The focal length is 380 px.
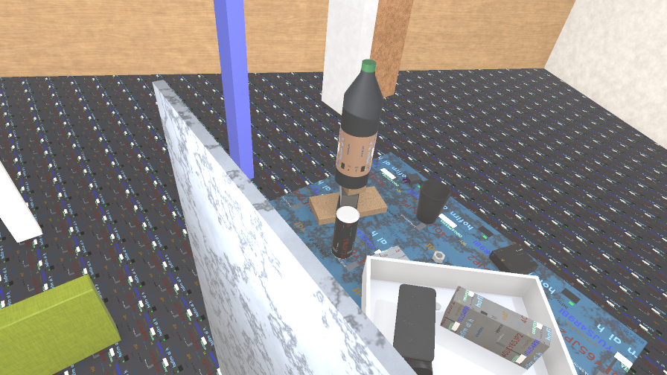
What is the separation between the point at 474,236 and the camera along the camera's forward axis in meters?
1.01

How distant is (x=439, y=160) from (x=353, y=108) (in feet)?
6.53

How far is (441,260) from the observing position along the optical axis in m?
0.93

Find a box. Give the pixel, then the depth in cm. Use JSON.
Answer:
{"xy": [496, 328], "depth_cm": 72.5}

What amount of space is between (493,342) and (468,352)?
0.05 metres

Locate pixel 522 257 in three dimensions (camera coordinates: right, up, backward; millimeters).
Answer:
(467, -172, -938)

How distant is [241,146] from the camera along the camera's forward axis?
7.031ft

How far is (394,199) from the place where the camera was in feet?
3.61

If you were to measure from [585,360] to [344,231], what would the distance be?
0.56m

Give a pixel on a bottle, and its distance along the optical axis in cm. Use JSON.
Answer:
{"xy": [359, 128], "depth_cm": 83.7}

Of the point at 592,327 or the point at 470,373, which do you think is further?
the point at 592,327

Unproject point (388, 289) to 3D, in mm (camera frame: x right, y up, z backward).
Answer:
(124, -232, -859)

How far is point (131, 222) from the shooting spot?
198.7 cm

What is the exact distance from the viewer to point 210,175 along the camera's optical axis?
1.912 ft

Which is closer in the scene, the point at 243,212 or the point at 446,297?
the point at 243,212

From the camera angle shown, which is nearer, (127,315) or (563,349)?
(563,349)

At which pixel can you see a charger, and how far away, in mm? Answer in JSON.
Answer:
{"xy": [412, 178], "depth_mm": 1151}

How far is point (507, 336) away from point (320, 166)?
1.87m

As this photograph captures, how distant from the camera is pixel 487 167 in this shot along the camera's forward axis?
2.66 m

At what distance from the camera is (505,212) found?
2.31 m

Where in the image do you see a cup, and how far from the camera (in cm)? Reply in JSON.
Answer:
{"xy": [431, 205], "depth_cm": 98.1}
